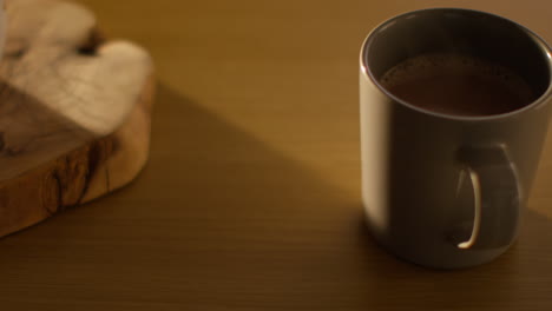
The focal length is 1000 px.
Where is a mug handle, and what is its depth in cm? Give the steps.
Location: (492, 197)
Endpoints: (488, 146), (494, 247)
Apparent span = √((494 − 488)² + (247 − 146)²) = 101 px
Real span ≈ 4.4 cm
Depth = focal length × real span / apparent span = 1000 × 4.4 / 101 = 43.6 cm
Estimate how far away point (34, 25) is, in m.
0.645
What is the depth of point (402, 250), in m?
0.502
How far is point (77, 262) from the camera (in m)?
0.520
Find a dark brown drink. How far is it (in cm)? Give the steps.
Location: (458, 85)
Endpoints: (382, 77), (533, 96)
Apparent span = √((533 − 382)² + (96 − 77)²) = 152 px
Real span ≈ 7.7 cm
Depth = focal length × real span / apparent span = 1000 × 7.7 / 152 = 50.7 cm
